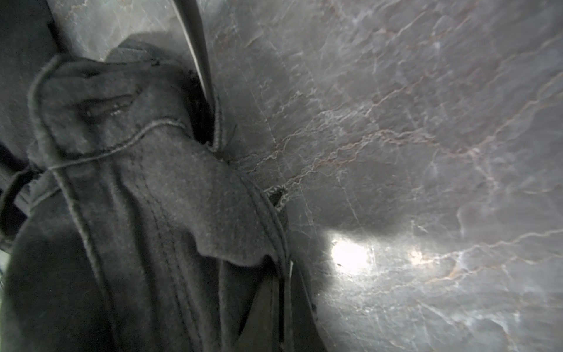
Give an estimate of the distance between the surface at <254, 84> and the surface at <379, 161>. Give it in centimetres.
Approx. 7.5 centimetres
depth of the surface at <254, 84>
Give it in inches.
Approx. 4.3 inches
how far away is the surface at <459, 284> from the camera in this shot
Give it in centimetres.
Approx. 9.2 centimetres
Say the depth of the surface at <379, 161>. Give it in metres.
Approx. 0.094 metres
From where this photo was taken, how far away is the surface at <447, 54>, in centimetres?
Approx. 7.7 centimetres
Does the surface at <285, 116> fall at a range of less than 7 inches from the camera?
Yep
